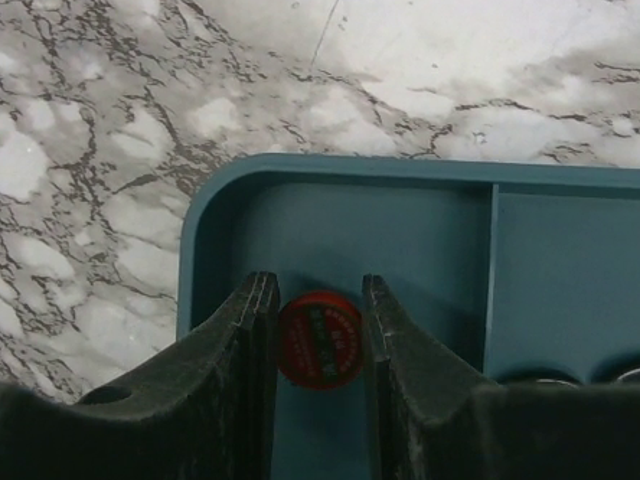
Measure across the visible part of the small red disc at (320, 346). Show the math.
Actual span ≈ 2.6 cm
Opposite edges: (320, 290), (320, 389)
Span in the image = 389 - 290 = 99 px
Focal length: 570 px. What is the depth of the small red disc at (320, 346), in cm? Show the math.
Distance = focal length · actual span / span in the image = 570 · 2.6 / 99 = 15.0 cm
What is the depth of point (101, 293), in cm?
17.8
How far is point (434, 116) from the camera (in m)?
0.165
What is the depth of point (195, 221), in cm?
14.3
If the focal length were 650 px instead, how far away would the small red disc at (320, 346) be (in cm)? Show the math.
Distance = focal length · actual span / span in the image = 650 · 2.6 / 99 = 17.1 cm
